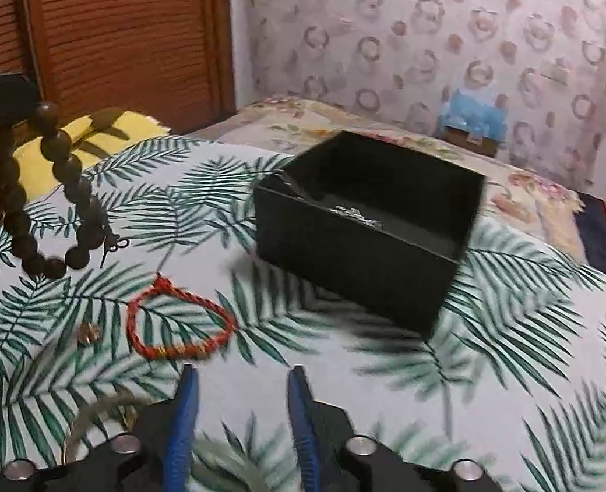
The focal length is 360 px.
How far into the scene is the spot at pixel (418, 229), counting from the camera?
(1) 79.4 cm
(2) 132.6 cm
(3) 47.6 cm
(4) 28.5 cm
4
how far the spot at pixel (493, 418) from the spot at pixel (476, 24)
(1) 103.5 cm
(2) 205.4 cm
2
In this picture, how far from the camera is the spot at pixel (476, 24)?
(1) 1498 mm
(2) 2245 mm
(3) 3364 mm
1
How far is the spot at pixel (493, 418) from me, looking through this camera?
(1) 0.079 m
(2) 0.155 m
2
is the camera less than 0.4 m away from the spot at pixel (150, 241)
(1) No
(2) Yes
2
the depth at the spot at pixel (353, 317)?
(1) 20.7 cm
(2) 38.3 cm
1
